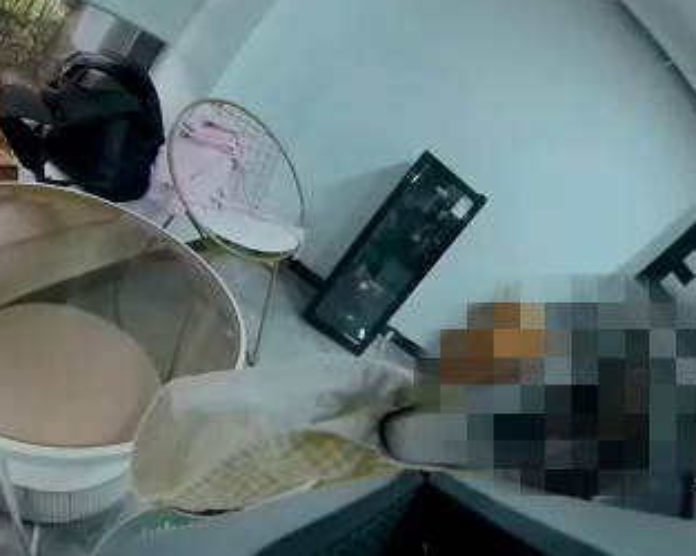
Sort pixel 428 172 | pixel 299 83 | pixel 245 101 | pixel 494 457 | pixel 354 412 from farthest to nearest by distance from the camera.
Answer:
pixel 428 172 > pixel 299 83 > pixel 245 101 > pixel 354 412 > pixel 494 457

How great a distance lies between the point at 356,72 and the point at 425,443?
208.9 cm

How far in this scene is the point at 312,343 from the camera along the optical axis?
1.635 metres

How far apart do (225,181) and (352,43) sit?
42.26 inches

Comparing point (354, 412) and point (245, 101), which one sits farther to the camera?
point (245, 101)

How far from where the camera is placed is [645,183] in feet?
5.494

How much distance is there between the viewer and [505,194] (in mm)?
1859

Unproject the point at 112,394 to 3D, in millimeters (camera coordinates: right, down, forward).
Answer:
(-511, 234, 648)

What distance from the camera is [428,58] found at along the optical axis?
173.3 centimetres

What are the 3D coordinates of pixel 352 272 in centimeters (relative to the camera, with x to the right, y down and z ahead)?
(2.1, -2.9, 172.2)

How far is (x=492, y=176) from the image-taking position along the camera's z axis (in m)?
1.848

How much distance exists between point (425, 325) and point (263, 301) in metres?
1.026

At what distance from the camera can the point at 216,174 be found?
3.093ft

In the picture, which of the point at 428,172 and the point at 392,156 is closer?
the point at 428,172

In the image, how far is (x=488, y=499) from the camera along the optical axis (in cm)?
7.1

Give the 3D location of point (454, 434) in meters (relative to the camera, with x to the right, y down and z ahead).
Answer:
(0.045, 0.069, 0.132)

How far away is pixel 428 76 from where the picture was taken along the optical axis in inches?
69.28

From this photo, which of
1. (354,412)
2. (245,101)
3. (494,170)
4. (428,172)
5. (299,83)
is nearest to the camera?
(354,412)

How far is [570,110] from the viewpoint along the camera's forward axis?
1671 mm

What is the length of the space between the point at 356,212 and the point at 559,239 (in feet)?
4.240

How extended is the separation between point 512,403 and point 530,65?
225.0cm

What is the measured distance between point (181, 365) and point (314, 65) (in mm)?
1303

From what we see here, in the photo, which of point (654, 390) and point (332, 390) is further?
point (332, 390)
